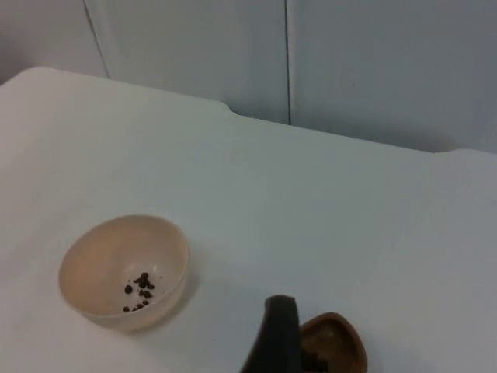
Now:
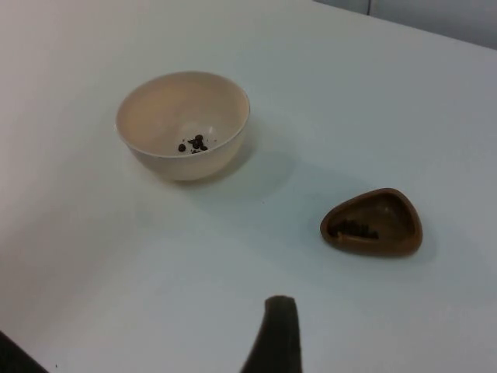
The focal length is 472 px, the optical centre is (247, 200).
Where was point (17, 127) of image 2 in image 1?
out of view
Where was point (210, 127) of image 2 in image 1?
[154, 265]
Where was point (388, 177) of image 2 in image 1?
[329, 294]
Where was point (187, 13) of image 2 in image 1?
[121, 140]
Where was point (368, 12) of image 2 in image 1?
[290, 120]
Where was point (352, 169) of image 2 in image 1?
[295, 290]
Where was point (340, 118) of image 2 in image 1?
[277, 235]
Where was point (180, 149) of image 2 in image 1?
[127, 291]
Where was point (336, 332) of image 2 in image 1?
out of view
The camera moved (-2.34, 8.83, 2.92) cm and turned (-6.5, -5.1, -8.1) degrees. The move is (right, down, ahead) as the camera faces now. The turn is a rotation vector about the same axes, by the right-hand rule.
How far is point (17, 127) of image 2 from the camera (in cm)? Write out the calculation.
Match in image 1: out of view, so can't triangulate
Depth ≈ 62.3 cm
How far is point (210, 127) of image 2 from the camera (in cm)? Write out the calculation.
Match in image 1: (154, 265)
Lens distortion: small
Without the rotation = (154, 265) rotated by (6.5, 5.1, 8.1) degrees = (193, 200)
Parallax in y = 200 − 127 = 73 px
Pixels from centre = 200 − 200 = 0 px
Depth = (focal length × move down − pixels from centre × move ahead) / parallax = (472 × 8.83 − 0 × 2.92) / 73 = (4167.76 − 0) / 73 = 4167.76 / 73 = 57.1 cm
